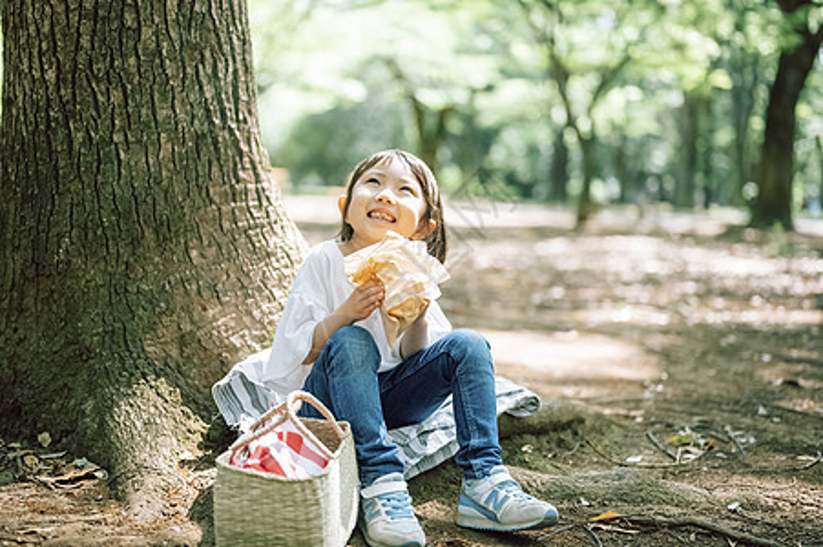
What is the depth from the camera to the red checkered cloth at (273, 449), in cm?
216.2
